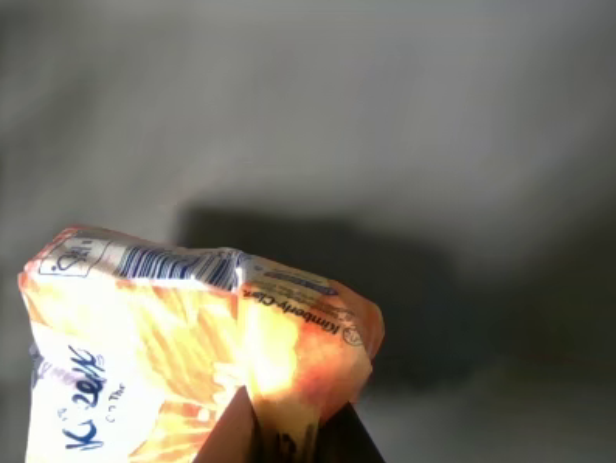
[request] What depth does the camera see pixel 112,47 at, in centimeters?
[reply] 14 cm
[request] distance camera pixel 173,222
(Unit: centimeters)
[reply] 15 cm
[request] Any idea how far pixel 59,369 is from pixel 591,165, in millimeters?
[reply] 143 mm
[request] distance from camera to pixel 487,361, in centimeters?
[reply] 14 cm
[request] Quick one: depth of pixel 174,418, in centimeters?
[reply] 11 cm
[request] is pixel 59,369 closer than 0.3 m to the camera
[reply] yep
